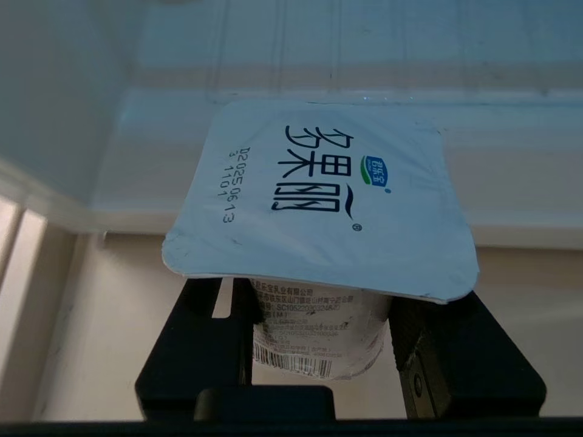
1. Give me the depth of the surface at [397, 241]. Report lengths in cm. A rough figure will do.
9 cm
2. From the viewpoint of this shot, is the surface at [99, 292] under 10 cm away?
no
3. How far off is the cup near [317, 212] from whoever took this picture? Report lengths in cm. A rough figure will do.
9 cm
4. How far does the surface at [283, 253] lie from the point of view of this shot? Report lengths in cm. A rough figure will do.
8 cm
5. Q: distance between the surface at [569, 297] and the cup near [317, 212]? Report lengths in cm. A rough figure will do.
17 cm
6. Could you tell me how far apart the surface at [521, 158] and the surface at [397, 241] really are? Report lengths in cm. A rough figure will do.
11 cm
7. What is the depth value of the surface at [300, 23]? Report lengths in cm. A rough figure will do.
20 cm
